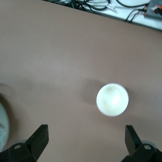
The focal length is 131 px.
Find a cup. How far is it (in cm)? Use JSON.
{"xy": [112, 100], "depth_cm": 35.4}
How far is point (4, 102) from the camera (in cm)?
40.9
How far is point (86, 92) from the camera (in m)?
0.400
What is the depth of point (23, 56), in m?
0.407
